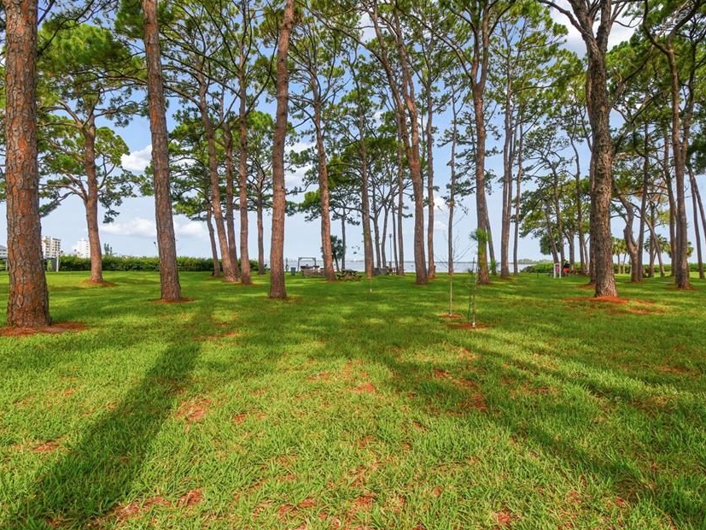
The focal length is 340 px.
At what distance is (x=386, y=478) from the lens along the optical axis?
1.90 meters

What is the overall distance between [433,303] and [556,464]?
276 inches

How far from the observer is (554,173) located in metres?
24.0

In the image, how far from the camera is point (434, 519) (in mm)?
1571

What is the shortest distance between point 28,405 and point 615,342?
6549 mm

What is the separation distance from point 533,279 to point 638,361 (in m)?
18.4

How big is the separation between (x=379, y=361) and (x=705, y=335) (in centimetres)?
498

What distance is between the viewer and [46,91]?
47.3 ft

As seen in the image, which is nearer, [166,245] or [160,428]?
[160,428]

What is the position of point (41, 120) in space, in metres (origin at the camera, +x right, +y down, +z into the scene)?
(-13.13, -6.11, 15.53)

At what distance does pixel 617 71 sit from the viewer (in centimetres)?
1408

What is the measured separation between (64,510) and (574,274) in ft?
112

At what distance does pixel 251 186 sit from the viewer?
88.0 ft

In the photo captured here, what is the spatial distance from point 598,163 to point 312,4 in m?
13.2

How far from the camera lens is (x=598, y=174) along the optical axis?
28.6 feet

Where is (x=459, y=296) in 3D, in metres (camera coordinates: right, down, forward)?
(3.46, 1.01, 10.47)

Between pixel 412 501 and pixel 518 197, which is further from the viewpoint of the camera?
pixel 518 197

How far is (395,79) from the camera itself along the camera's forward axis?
61.2 ft

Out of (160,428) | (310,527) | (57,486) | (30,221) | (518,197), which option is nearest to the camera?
(310,527)

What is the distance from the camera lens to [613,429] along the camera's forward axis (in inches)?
88.6

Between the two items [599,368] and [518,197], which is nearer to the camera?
[599,368]

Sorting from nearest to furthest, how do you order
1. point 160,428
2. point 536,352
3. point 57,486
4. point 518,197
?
point 57,486 < point 160,428 < point 536,352 < point 518,197

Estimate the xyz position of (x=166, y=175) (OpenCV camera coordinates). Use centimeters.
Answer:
(-465, -225, 898)
